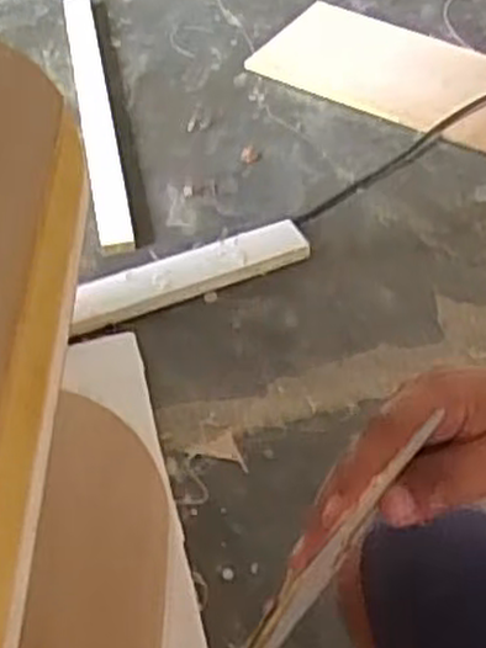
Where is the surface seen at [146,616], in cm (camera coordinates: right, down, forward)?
(-8.2, 24.9, 78.4)

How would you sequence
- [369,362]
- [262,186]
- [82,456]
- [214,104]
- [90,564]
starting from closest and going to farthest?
1. [90,564]
2. [82,456]
3. [369,362]
4. [262,186]
5. [214,104]

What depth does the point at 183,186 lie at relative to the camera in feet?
3.897

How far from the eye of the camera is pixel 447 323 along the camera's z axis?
3.366 feet

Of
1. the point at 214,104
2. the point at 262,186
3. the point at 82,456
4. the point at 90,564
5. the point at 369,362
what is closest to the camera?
the point at 90,564

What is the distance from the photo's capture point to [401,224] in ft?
3.702

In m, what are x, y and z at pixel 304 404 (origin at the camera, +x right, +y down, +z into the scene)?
(0.064, 0.084, 0.950)

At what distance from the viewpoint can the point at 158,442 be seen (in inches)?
35.88

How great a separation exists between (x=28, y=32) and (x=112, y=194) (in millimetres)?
336

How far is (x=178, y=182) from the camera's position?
1200 millimetres

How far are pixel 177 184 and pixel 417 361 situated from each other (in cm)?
40.7

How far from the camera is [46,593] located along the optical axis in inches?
30.69

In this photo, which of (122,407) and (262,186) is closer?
(122,407)

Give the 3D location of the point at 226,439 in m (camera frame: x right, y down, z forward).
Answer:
(-0.016, 0.116, 0.921)

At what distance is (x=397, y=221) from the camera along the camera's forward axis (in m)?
1.130

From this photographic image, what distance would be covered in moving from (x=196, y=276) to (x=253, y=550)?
34.5cm

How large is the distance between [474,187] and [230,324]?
15.29 inches

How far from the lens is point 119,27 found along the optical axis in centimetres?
144.8

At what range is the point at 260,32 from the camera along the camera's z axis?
144.4cm

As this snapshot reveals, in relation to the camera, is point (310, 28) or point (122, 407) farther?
point (310, 28)

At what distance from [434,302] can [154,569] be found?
44.9cm

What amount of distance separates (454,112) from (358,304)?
382 millimetres

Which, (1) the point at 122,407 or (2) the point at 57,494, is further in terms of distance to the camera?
(1) the point at 122,407
